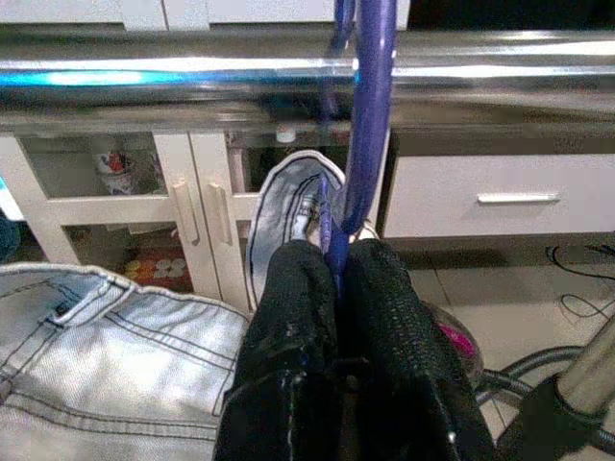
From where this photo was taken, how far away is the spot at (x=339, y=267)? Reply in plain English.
The z-distance from the camera to the spot at (x=339, y=267) is 3.2 inches.
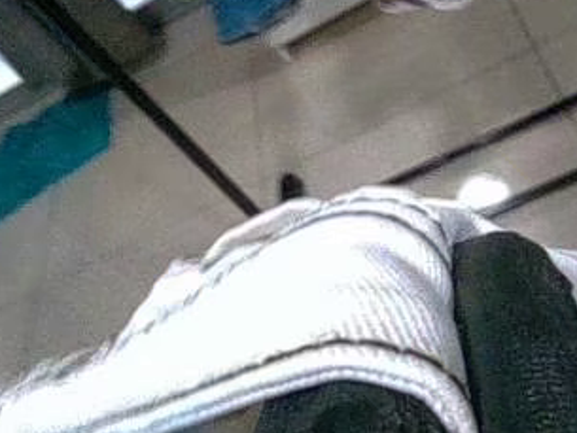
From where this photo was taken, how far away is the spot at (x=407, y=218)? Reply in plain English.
The z-distance from the camera to the spot at (x=407, y=218) is 3.6 inches.
